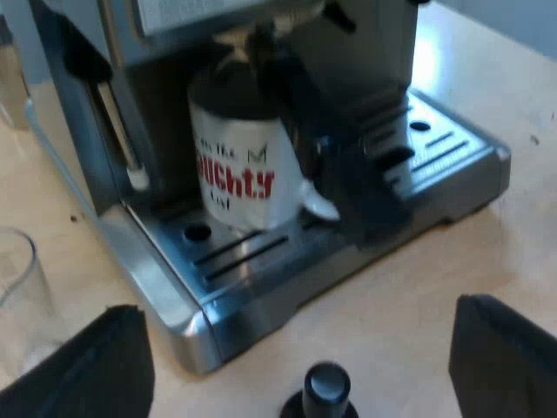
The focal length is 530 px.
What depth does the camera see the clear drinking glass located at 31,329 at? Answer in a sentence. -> I'd say 29.0 cm.
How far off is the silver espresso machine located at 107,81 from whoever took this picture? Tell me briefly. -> 30.6 cm, roughly.
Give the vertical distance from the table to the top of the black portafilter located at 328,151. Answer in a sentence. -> It reaches 19.2 cm.
